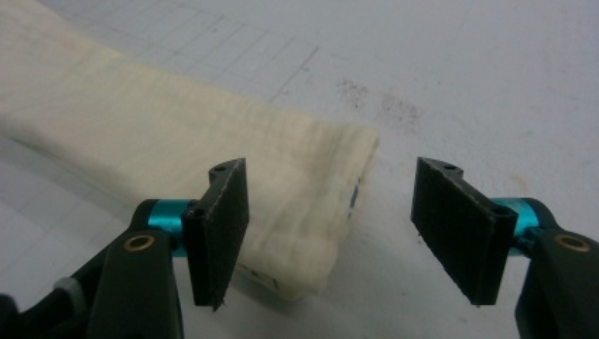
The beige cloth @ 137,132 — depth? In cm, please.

~15.5cm

